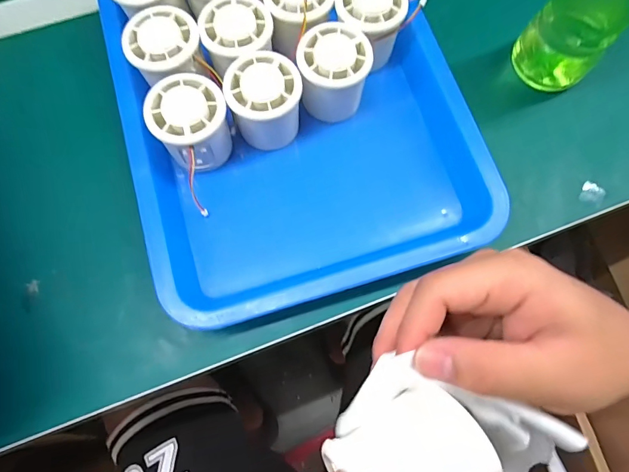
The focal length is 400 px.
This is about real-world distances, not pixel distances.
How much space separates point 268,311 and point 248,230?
89 mm

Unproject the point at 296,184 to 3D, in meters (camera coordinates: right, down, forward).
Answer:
(-0.016, -0.046, 0.354)

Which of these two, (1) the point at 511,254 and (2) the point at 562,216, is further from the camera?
(2) the point at 562,216

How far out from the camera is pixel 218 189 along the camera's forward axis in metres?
0.334

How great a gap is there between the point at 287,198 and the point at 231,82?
0.104m

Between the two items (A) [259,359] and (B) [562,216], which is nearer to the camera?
(B) [562,216]

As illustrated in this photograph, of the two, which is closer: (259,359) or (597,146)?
(597,146)

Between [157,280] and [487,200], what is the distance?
0.246 metres

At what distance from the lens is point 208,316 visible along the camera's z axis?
0.891 feet

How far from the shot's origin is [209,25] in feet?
1.010

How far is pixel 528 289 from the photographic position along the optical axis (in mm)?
174

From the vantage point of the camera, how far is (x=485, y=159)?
304 millimetres

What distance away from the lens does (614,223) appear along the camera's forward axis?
71.1 cm

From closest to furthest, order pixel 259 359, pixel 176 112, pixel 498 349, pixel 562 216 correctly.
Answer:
pixel 498 349 → pixel 176 112 → pixel 562 216 → pixel 259 359

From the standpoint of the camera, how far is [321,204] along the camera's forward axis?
1.152 feet

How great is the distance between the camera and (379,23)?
314 millimetres

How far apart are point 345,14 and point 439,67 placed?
87 mm

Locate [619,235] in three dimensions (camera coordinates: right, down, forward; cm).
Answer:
(54.9, -0.2, 72.0)

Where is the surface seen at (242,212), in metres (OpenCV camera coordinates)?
(-0.061, -0.020, 0.338)

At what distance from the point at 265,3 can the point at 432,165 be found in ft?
0.613

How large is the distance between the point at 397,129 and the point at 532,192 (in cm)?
12.4

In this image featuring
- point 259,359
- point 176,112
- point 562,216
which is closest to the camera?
point 176,112

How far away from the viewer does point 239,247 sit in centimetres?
33.0
